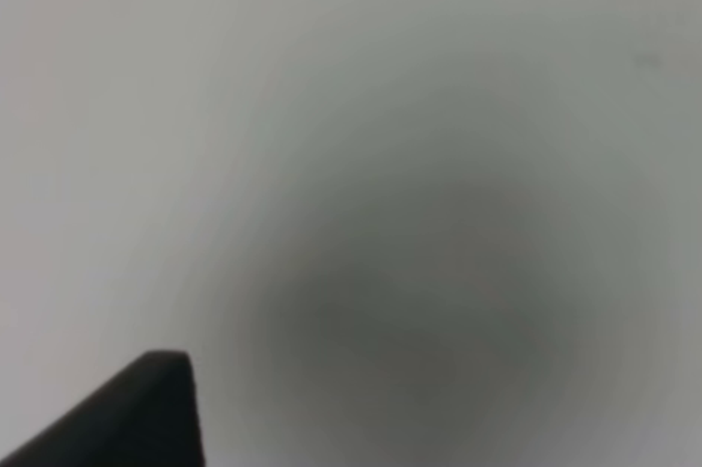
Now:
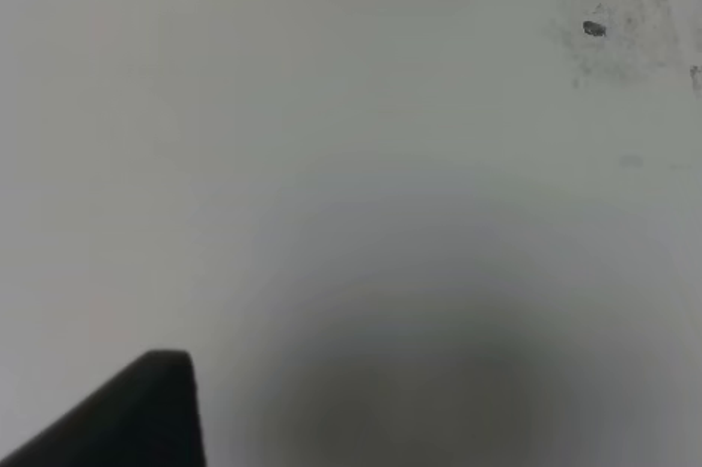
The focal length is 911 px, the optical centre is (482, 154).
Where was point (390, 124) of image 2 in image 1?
[388, 12]
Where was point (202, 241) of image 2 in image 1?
[186, 142]
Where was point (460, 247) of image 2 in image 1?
[462, 152]
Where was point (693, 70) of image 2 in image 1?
out of view
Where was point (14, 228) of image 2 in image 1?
out of view
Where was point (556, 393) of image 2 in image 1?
[559, 309]
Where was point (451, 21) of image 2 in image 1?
out of view
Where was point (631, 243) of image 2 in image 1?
[644, 150]
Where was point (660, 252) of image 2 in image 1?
[674, 160]
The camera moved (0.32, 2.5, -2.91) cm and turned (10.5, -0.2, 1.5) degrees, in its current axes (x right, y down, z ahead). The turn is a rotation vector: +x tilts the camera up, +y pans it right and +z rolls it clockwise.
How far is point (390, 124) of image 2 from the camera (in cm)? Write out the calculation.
Match in image 1: (388, 12)
Lens distortion: small
Without the rotation = (388, 12) rotated by (-10.5, 0.2, -1.5) degrees = (391, 183)
Parallax in y = 183 - 124 = 59 px
Pixels from centre = 183 - 154 = 29 px
Depth = (focal length * move down - pixels from centre * move ahead) / parallax = (911 * 2.5 - 29 * (-2.91)) / 59 = (2277.5 - (-84.39)) / 59 = 2361.89 / 59 = 40.0 cm
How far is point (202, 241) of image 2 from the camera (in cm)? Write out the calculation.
Match in image 1: (186, 142)
Lens distortion: small
Without the rotation = (186, 142) rotated by (-10.5, 0.2, -1.5) degrees = (187, 318)
Parallax in y = 318 - 241 = 77 px
Pixels from centre = 318 - 154 = 164 px
Depth = (focal length * move down - pixels from centre * move ahead) / parallax = (911 * 2.5 - 164 * (-2.91)) / 77 = (2277.5 - (-477.24)) / 77 = 2754.74 / 77 = 35.8 cm
